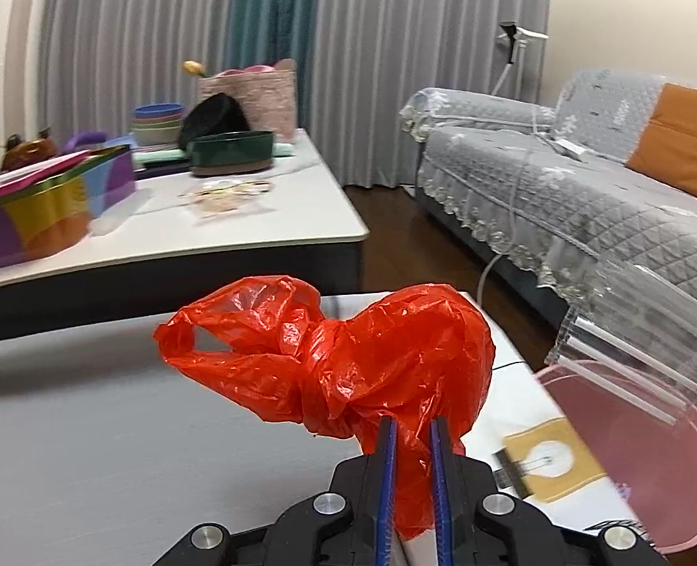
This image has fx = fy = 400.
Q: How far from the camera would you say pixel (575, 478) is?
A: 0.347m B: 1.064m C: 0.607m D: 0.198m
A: D
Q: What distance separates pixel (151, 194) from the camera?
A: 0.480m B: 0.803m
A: A
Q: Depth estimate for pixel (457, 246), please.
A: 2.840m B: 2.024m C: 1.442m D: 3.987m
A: C
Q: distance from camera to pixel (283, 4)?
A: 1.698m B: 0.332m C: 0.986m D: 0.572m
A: A
